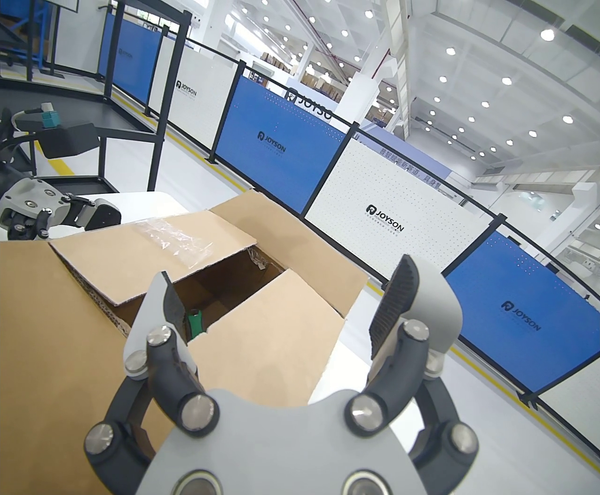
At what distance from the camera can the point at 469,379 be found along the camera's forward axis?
1943 millimetres

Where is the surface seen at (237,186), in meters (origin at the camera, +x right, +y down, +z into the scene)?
(-0.742, -0.679, 2.600)

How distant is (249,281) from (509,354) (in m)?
2.888

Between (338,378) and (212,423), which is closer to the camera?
(212,423)

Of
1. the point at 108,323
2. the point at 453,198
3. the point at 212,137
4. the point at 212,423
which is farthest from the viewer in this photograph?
the point at 212,137

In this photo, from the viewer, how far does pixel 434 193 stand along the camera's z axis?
205.7cm

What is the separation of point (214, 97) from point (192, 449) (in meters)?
3.350

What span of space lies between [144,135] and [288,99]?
2.156 metres

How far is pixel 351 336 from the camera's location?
1.625 metres

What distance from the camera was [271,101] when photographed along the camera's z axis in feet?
7.921

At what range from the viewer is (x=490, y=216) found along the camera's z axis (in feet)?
6.438

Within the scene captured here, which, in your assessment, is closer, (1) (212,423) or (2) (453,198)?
(1) (212,423)

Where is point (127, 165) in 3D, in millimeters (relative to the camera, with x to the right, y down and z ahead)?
(-1459, -679, 1811)

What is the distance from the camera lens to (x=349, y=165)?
228.9cm

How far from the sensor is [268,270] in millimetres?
386

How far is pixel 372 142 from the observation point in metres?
2.339

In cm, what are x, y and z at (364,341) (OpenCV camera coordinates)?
(46.0, 70.0, 164.8)

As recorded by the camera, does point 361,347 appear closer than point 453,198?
Yes

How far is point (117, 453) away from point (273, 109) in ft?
9.316

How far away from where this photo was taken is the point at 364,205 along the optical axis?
2.342m

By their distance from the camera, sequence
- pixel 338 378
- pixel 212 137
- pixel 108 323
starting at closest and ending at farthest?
1. pixel 108 323
2. pixel 338 378
3. pixel 212 137

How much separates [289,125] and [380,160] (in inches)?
40.67

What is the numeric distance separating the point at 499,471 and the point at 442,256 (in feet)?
5.169
